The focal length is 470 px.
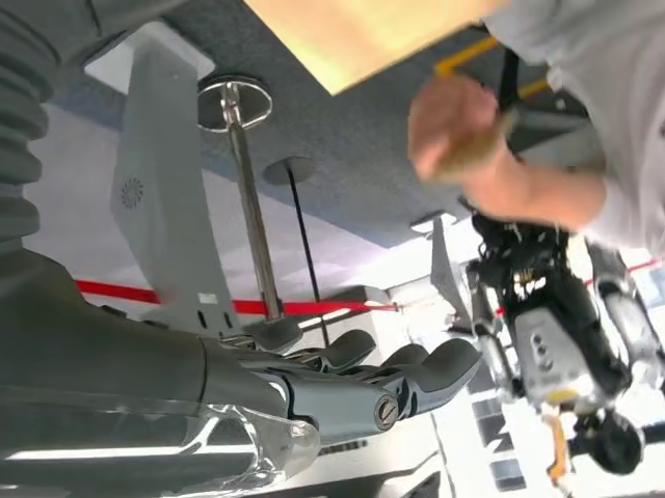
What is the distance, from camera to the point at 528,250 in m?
1.748

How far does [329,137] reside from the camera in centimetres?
221.3

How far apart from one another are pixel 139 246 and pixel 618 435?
1.601 metres

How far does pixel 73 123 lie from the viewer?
1825 mm

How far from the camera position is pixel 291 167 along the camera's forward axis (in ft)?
8.013

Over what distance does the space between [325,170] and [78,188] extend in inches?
48.90

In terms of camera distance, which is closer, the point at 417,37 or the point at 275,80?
the point at 417,37

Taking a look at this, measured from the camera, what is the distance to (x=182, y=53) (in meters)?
1.493

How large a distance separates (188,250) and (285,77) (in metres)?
0.870

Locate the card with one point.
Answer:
(468, 143)

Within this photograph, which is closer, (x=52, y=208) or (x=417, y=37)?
(x=417, y=37)

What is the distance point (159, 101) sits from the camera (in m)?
1.337

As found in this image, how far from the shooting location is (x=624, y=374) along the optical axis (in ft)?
4.729

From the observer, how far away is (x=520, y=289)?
6.025 feet

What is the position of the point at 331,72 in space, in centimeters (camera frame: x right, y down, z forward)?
(-0.1, -24.9, 64.8)

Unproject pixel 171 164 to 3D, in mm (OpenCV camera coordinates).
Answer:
(-451, -238, 1303)

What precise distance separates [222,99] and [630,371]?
173.3 cm

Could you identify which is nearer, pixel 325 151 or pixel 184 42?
pixel 184 42
